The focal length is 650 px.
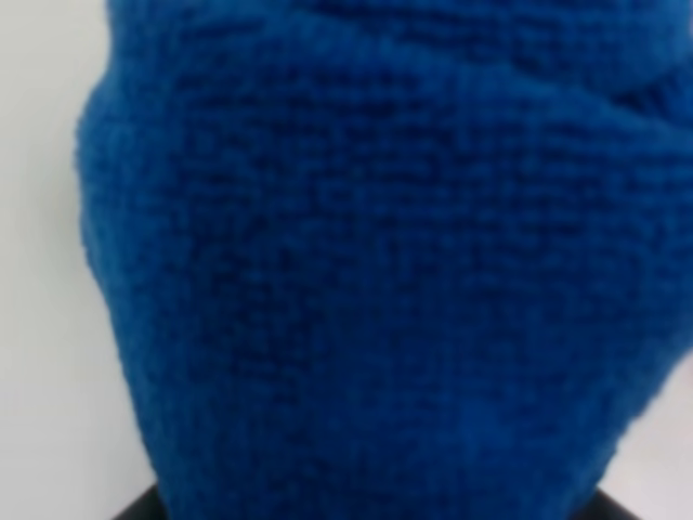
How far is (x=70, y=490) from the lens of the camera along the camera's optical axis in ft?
0.505

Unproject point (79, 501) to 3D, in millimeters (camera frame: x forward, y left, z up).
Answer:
(154, 62, -55)

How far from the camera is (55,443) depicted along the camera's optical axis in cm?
15.5

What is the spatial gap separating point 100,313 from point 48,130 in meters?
0.049

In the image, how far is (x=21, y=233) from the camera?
0.163 meters

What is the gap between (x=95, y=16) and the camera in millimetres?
173

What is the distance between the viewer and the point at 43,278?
162mm

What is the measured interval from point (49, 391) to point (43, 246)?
0.035 m

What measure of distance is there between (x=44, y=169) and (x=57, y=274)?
27 millimetres

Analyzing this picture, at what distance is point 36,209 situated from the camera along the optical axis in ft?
0.539

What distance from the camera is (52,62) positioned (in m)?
0.171

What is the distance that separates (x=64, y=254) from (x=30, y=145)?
0.097 feet

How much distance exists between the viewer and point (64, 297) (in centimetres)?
16.1

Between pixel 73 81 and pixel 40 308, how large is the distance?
5.9cm

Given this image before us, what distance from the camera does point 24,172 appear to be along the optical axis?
0.166 m

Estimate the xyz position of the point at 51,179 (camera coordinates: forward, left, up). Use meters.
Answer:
(0.166, 0.074, 0.021)

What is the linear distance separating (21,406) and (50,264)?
3.4cm

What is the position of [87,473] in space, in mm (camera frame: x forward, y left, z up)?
(155, 60, -49)
